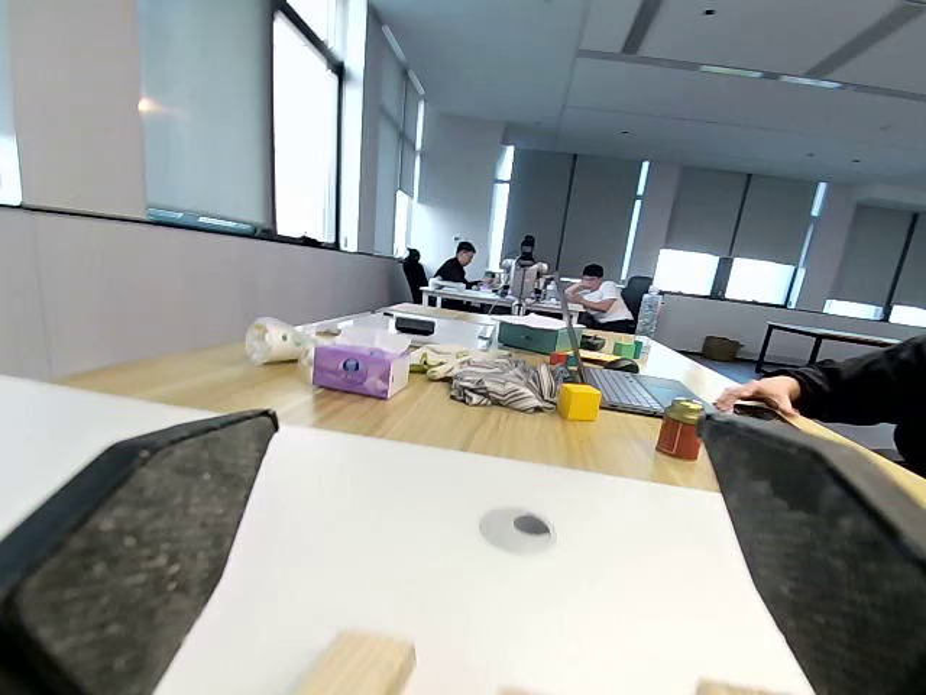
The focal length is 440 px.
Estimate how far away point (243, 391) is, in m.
0.619
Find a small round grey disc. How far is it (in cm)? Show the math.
Position in the image: (512, 529)
Opposite edges: (481, 531), (553, 531)
Apparent size = 553 - 481 = 72 px
Real size ~ 5.9 cm
Depth = focal length * real size / apparent size = 440 * 5.9 / 72 = 36.1 cm
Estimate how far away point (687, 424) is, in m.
0.543
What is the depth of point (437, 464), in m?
0.440
